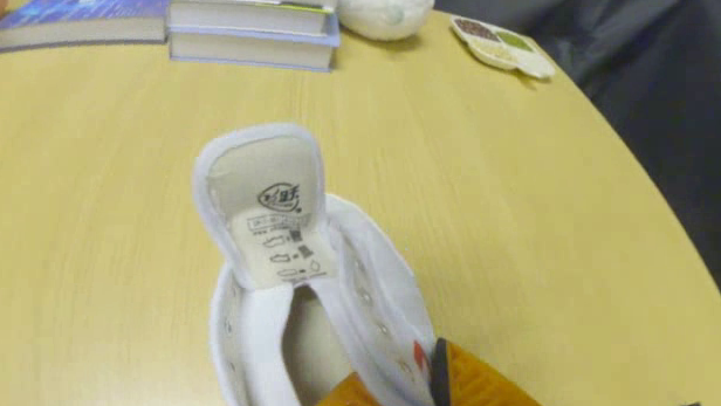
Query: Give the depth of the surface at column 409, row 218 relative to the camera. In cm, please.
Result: 26.5 cm
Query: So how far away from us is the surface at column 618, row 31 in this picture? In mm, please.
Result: 640 mm
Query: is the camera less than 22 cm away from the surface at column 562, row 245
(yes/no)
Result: no
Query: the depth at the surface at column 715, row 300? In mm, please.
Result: 291 mm
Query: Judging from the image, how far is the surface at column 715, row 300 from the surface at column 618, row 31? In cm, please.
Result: 70.7 cm
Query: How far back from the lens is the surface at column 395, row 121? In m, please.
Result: 0.337 m
